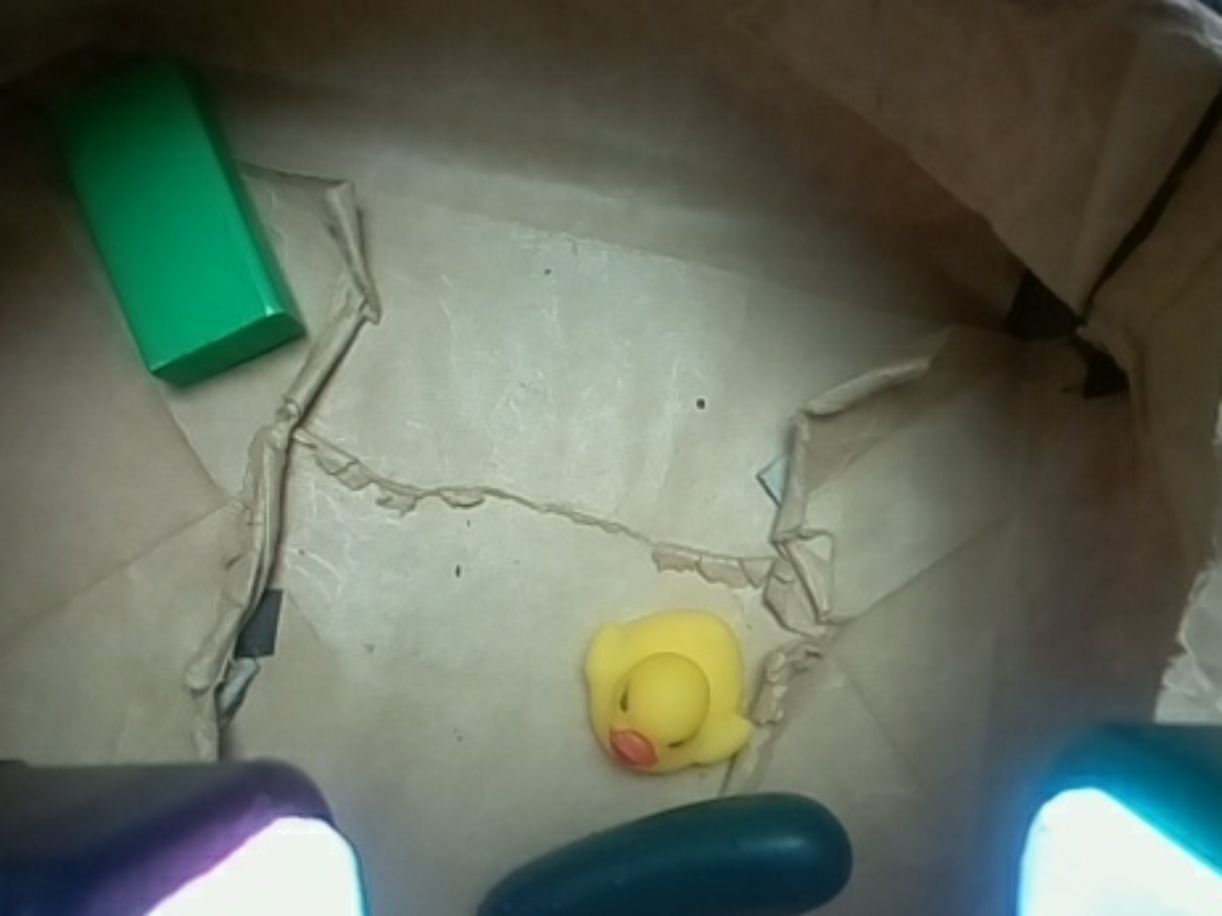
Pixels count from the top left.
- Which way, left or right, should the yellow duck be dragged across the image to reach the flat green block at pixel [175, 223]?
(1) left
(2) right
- (1) left
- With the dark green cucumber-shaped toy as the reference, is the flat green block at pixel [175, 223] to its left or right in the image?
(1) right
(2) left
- (2) left
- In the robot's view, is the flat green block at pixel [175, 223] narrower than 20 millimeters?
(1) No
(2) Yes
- (1) No
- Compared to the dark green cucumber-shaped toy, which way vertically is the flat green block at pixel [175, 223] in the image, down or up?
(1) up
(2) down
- (1) up
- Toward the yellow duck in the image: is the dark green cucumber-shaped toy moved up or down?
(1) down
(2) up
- (2) up
